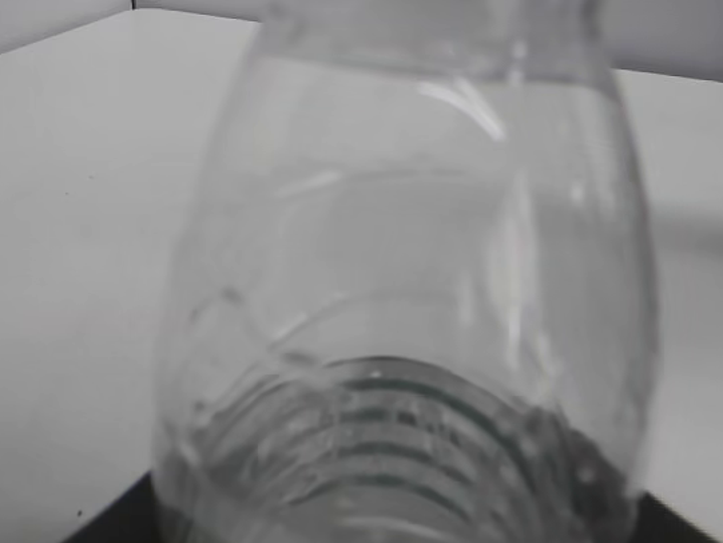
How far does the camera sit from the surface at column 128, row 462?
About 18.5 centimeters.

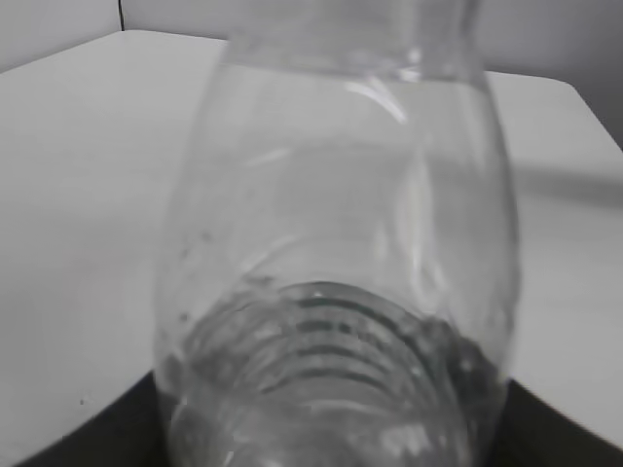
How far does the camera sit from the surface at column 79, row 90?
About 39.9 centimeters.

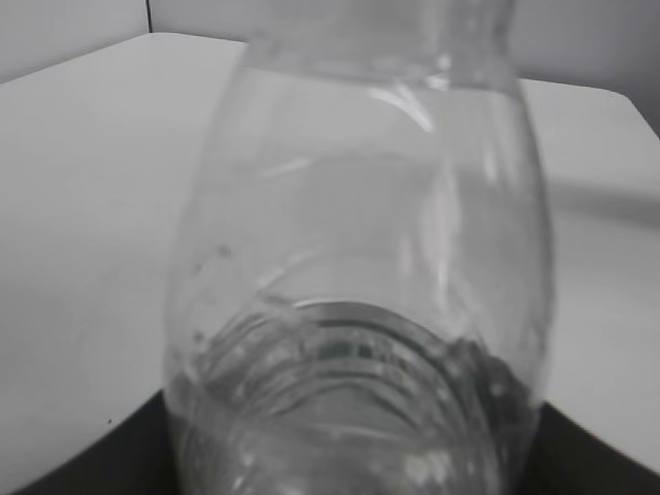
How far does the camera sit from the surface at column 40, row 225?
About 25.5 centimeters.

